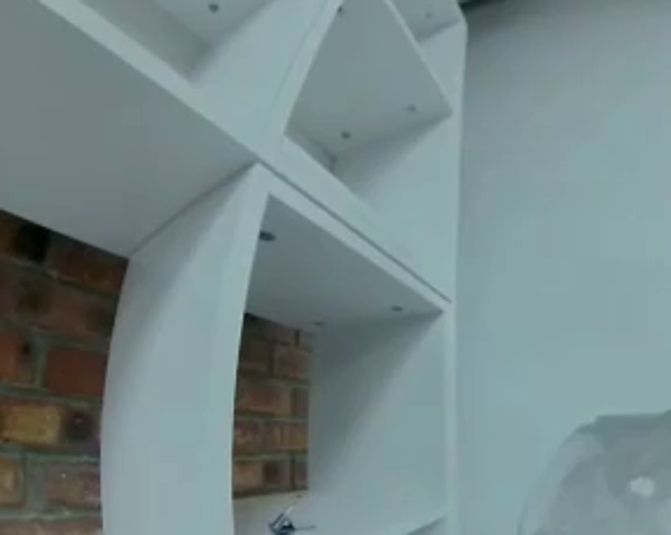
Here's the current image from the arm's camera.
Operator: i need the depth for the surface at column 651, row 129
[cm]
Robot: Roughly 62.5 cm from the viewpoint.
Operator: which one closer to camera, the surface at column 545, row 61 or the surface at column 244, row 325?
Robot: The surface at column 244, row 325 is the nearer one.
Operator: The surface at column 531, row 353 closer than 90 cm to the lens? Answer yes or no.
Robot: yes
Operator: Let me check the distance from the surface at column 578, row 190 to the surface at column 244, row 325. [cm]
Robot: ~72.4 cm
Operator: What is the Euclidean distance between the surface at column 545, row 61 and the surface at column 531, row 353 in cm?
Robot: Straight line: 90.7 cm.
